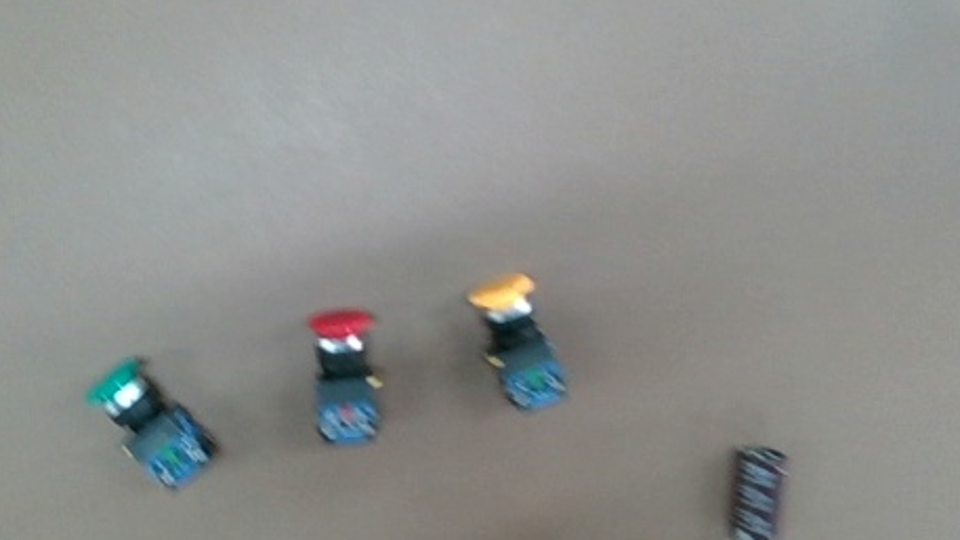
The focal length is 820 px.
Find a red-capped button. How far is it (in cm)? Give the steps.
Location: (337, 324)
Opposite edges: (309, 324), (372, 324)
Size in pixels = 372 − 309 = 63 px
Physical size ≈ 3.9 cm
Distance from the camera = focal length × physical size / size in pixels = 820 × 3.9 / 63 = 50.8 cm
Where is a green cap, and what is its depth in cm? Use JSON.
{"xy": [127, 368], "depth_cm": 49.5}
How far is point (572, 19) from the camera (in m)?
0.51
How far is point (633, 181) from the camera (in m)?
0.52
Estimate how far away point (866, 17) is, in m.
0.52
